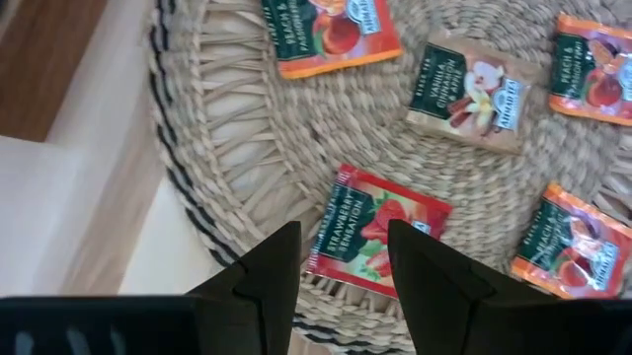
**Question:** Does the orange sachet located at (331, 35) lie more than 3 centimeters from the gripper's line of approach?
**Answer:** Yep

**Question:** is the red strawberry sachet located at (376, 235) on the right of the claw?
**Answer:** Yep

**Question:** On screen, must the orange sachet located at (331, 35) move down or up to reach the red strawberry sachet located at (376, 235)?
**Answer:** down

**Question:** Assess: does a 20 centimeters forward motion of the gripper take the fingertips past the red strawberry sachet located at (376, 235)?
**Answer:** Yep

